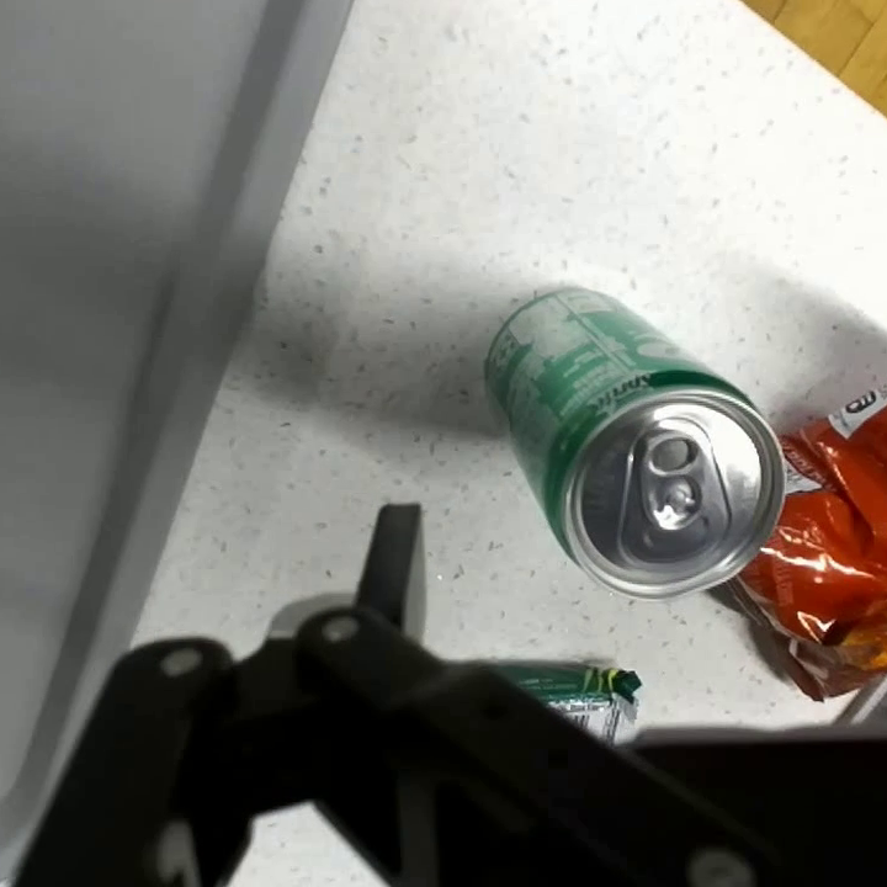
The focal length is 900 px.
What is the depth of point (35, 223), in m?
0.251
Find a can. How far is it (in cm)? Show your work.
Position in the image: (644, 441)
Edge pixels: (556, 536), (690, 358)
Size in the image = √((690 − 556)² + (536 − 358)²) = 223 px
True size ≈ 5.2 cm
Distance = focal length × true size / size in the image = 900 × 5.2 / 223 = 21.0 cm
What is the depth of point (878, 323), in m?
0.319
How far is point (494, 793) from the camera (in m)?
0.083
